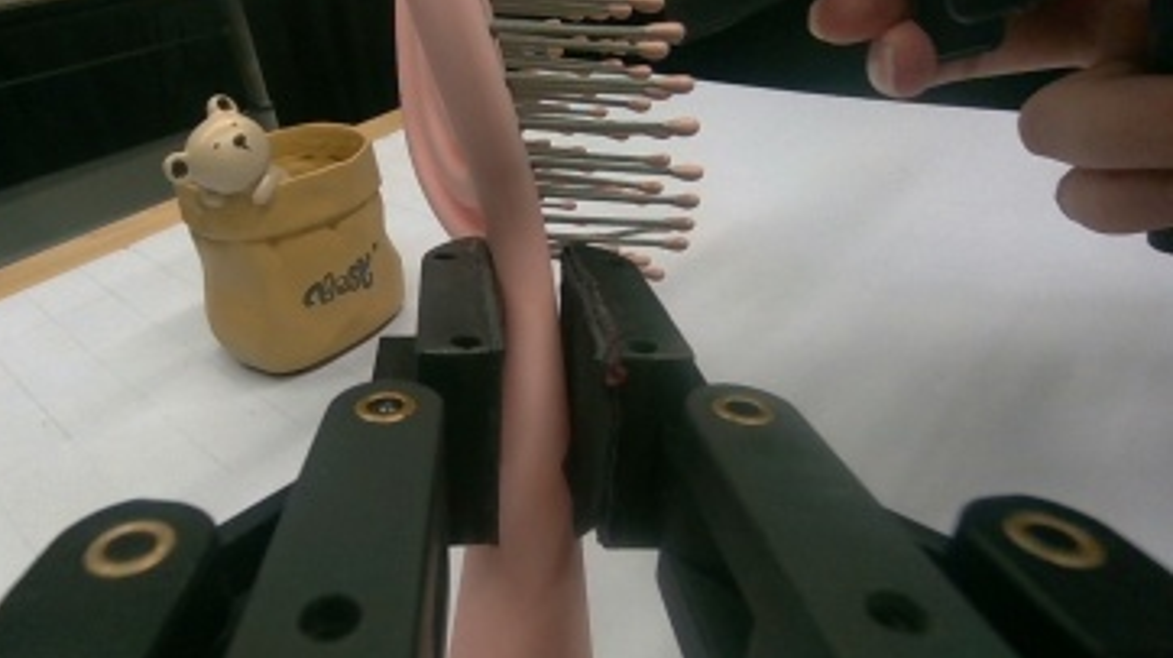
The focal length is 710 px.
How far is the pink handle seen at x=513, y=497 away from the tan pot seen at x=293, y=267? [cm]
They're about 19.2cm apart.
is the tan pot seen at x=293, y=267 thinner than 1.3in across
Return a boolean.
false
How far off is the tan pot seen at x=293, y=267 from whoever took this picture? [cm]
That's 26.3cm.
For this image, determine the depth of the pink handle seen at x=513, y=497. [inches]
The camera is 3.7in from the pink handle seen at x=513, y=497.
